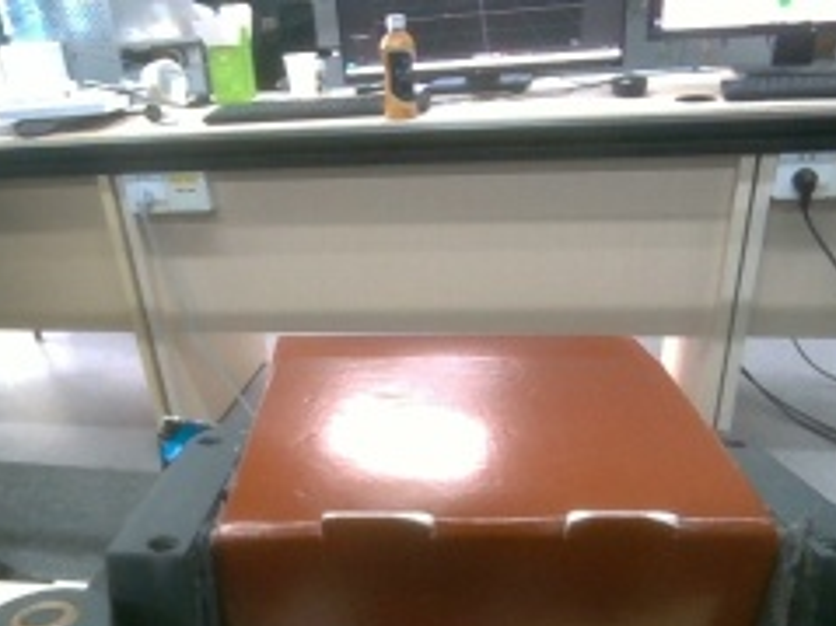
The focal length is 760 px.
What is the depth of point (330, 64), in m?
1.662
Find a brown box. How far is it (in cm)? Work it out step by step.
Pixel: (498, 536)
Edges: (218, 589), (764, 589)
Apparent span = 764 - 218 = 546 px
Real span ≈ 5.3 cm
Distance = focal length × real span / apparent span = 760 × 5.3 / 546 = 7.4 cm
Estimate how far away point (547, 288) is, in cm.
143.2
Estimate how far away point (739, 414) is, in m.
1.748
